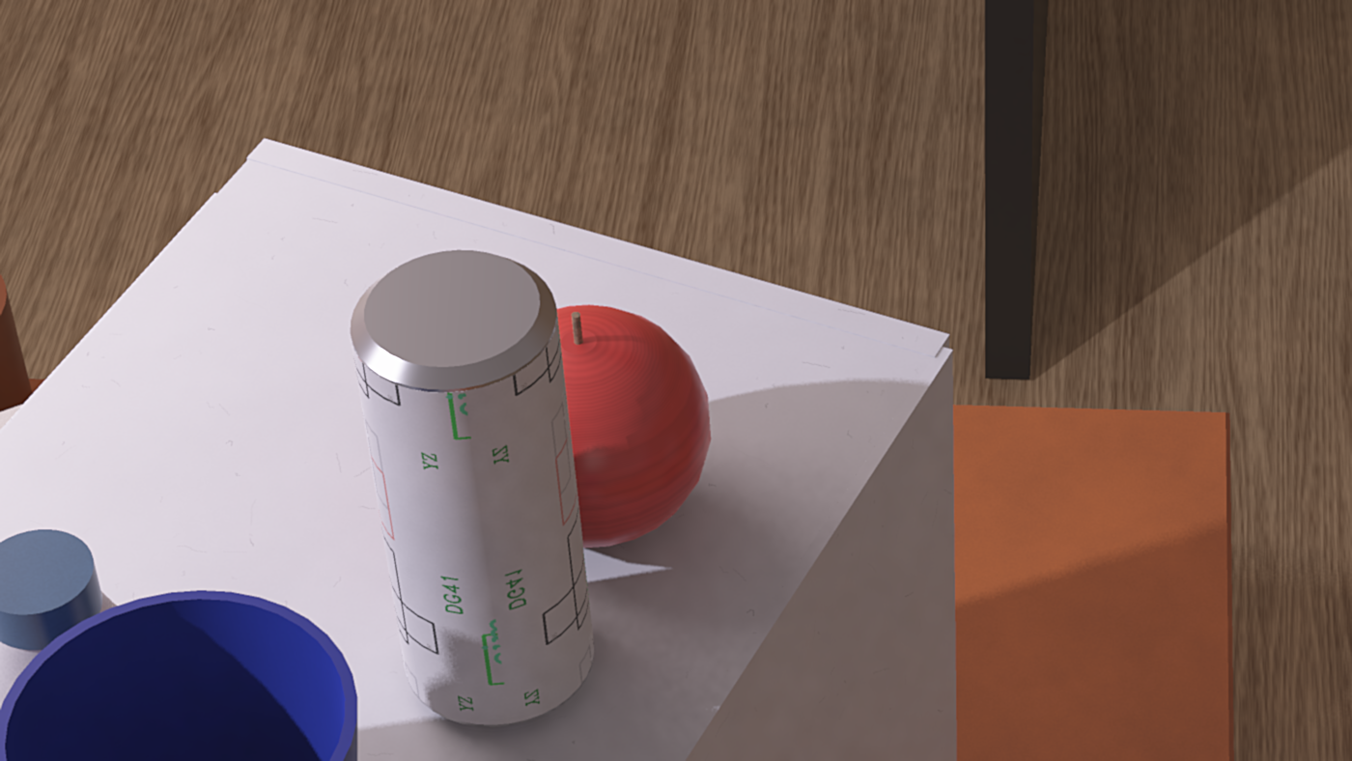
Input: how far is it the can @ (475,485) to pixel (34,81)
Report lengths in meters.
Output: 2.25 m
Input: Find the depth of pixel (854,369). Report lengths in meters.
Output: 1.08 m
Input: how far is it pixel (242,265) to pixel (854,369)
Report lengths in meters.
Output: 0.20 m
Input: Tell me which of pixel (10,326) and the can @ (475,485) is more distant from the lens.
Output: pixel (10,326)
